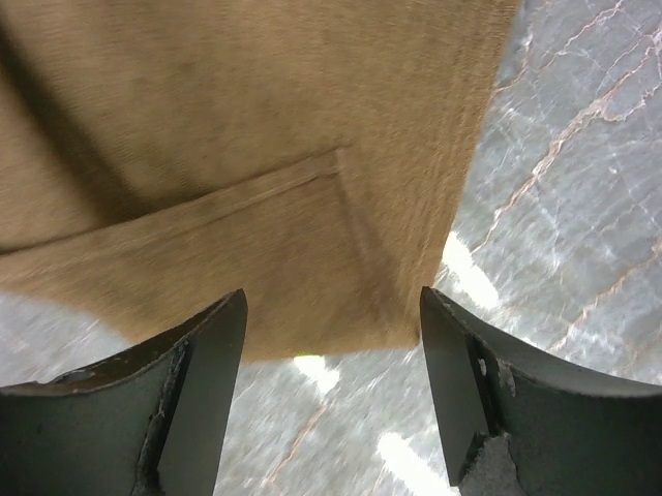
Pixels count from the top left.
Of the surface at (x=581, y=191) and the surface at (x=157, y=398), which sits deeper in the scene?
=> surface at (x=581, y=191)
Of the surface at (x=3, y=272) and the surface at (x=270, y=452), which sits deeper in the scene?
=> surface at (x=270, y=452)
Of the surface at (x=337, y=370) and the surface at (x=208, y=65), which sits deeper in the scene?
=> surface at (x=337, y=370)
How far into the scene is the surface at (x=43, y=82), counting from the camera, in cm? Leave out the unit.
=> 15.0
